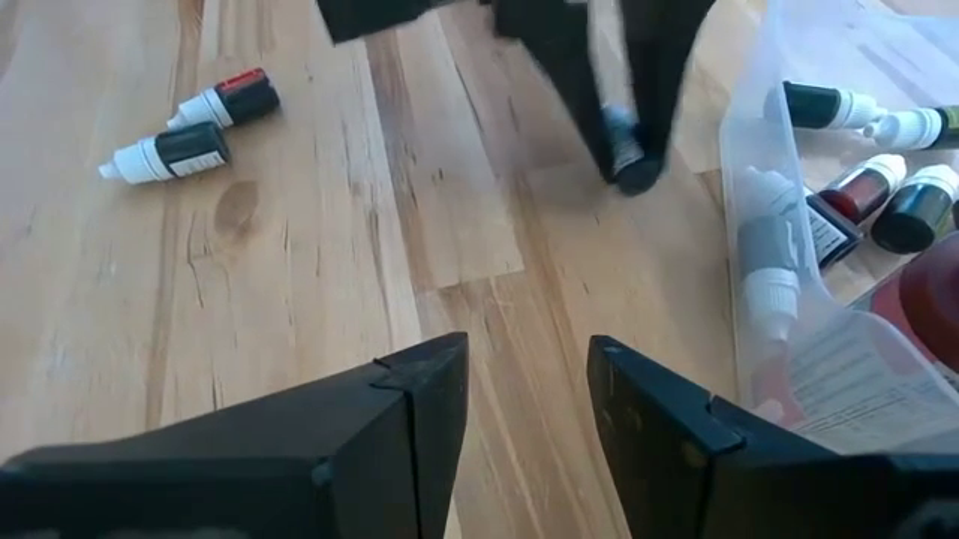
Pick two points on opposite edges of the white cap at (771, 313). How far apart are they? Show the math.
Real size ≈ 2.5 cm
Endpoints: (771, 268), (771, 340)
Size in the image = 340 - 268 = 72 px
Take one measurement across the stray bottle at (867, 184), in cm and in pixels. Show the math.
Real size ≈ 1.7 cm
Endpoints: (854, 168), (883, 204)
Size in the image = √((883 - 854)² + (204 - 168)²) = 46 px
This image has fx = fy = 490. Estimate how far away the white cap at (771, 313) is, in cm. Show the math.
Distance = focal length · real size / size in the image = 490 · 2.5 / 72 = 17.0 cm
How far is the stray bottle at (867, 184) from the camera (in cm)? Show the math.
Distance = focal length · real size / size in the image = 490 · 1.7 / 46 = 18.1 cm
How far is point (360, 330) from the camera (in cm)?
17.3
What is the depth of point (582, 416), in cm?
15.8
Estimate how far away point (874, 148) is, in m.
0.223
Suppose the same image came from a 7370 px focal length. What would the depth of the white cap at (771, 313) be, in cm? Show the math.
Distance = focal length · real size / size in the image = 7370 · 2.5 / 72 = 255.9 cm
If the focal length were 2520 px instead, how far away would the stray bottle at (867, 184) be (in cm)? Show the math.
Distance = focal length · real size / size in the image = 2520 · 1.7 / 46 = 93.1 cm
